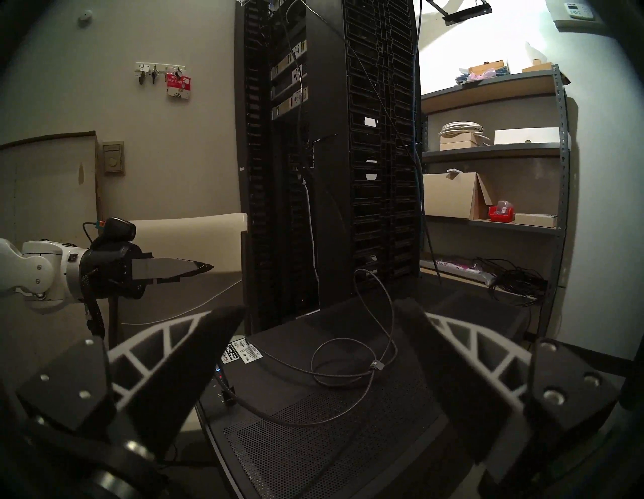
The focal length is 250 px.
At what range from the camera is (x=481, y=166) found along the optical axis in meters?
1.377

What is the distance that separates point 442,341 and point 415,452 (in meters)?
0.230

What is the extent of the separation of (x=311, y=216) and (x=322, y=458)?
1.188 metres

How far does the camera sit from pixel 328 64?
54.7 centimetres

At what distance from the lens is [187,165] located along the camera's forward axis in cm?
103.0

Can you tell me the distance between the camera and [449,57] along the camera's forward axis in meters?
1.405

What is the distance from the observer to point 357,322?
48.1cm

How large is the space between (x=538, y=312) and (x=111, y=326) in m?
1.805

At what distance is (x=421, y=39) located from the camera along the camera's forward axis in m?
1.520

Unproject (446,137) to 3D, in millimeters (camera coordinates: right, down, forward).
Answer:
(720, -599, 1295)

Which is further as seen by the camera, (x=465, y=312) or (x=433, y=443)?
(x=465, y=312)

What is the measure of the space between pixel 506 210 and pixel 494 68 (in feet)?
2.813

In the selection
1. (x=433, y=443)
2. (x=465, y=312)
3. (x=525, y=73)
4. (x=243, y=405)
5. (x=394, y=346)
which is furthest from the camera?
(x=525, y=73)

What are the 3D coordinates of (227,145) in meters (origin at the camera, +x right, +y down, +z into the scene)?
(-0.433, -0.468, 1.124)

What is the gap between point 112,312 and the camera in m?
0.712

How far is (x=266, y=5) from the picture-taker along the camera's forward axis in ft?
3.142

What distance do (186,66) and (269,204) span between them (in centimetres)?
72.9

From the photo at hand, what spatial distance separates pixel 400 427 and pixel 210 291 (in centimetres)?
111.5

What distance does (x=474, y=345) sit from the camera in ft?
0.237

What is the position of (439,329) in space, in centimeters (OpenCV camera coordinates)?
(4.2, 3.0, 8.1)

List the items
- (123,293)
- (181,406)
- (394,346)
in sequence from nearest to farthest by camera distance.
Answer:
1. (181,406)
2. (123,293)
3. (394,346)

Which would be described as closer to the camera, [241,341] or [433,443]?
[433,443]

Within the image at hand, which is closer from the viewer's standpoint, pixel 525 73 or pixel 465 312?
pixel 465 312
